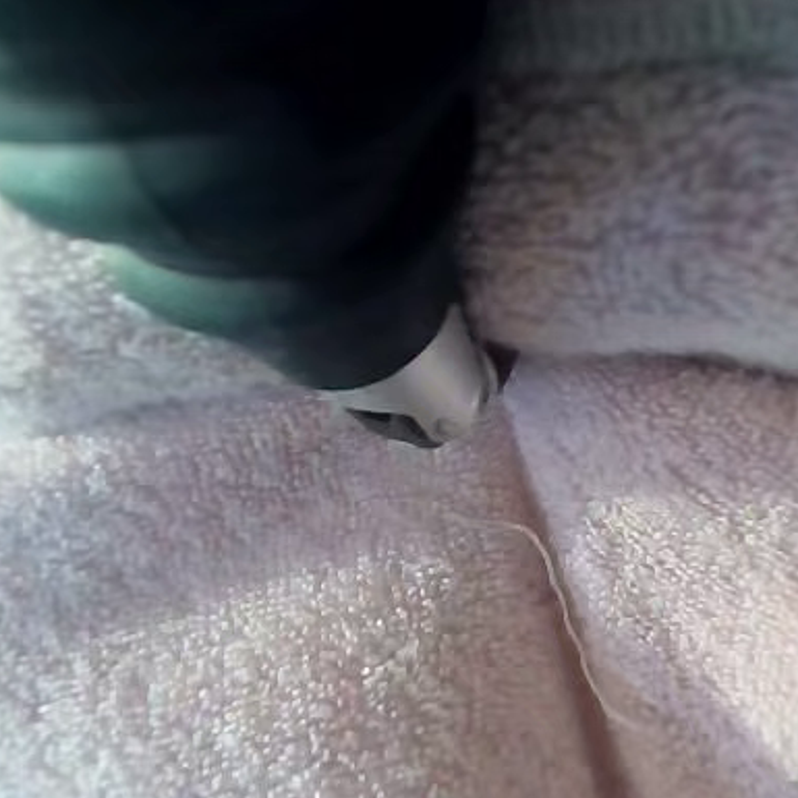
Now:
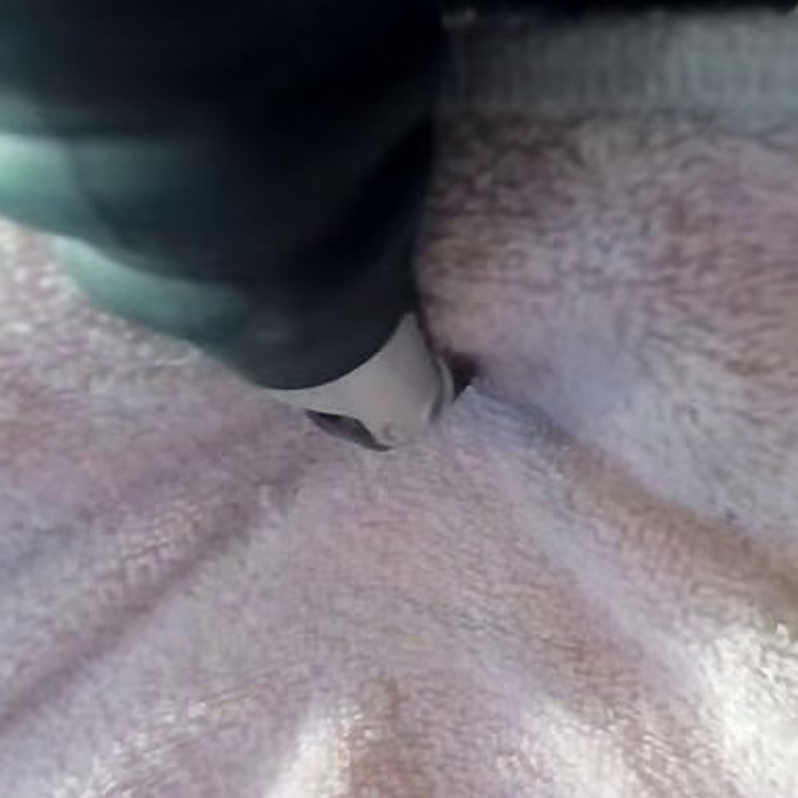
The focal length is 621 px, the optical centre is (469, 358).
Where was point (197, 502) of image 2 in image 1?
hidden
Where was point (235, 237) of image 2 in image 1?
on the gripper
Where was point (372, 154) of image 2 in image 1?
on the gripper
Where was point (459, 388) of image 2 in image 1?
moved
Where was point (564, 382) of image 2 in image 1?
moved
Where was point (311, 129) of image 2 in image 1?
on the gripper
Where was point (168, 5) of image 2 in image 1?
on the gripper
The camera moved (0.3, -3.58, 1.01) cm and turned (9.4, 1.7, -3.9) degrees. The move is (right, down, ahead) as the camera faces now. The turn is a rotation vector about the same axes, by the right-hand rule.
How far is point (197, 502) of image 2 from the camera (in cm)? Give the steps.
Same point in image 1: hidden, so can't triangulate
Estimated depth ~ 11.0 cm
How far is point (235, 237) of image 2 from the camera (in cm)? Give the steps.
Same point in image 1: it moves with the camera, so can't triangulate
Estimated depth ~ 6.6 cm
